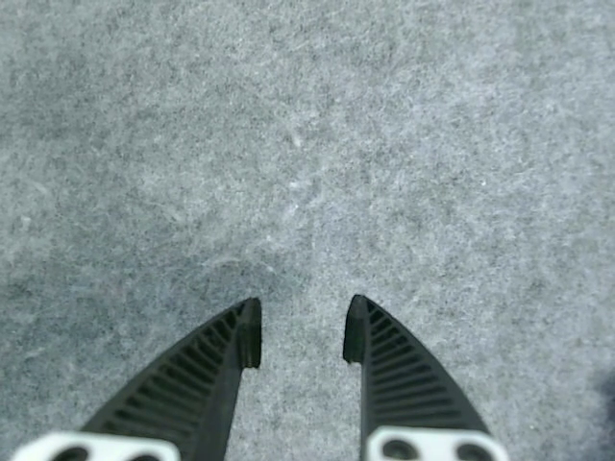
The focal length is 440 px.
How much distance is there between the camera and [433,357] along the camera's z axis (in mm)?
98

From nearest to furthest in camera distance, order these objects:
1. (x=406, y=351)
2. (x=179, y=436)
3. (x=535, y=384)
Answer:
1. (x=179, y=436)
2. (x=406, y=351)
3. (x=535, y=384)

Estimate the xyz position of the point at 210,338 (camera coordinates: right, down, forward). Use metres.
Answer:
(-0.022, 0.028, 0.107)

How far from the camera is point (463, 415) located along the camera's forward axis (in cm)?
8.2

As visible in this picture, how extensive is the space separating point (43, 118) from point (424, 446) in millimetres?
189

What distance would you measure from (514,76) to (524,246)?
0.062 m

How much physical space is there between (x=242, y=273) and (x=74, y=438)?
9.9cm

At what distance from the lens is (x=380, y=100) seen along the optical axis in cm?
16.7

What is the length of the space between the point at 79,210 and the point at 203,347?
4.22 inches

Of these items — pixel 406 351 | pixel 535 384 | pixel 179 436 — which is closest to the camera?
pixel 179 436

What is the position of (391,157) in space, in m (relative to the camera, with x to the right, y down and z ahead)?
(0.034, -0.026, 0.165)

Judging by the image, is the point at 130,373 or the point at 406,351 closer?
the point at 406,351

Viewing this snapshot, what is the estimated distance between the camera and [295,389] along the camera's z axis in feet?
0.538

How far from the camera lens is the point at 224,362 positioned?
10.0cm

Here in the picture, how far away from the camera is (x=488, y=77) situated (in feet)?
0.533

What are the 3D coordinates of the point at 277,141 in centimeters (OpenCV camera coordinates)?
(-0.9, -3.3, 17.1)

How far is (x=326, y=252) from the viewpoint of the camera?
16.6 cm

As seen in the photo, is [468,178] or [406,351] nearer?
[406,351]

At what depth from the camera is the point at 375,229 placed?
16.4 cm

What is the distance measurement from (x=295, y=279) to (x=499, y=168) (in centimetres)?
8.5

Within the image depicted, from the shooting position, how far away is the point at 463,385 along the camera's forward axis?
0.517 ft

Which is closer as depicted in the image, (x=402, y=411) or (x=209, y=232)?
(x=402, y=411)

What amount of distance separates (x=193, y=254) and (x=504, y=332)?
11.9 cm
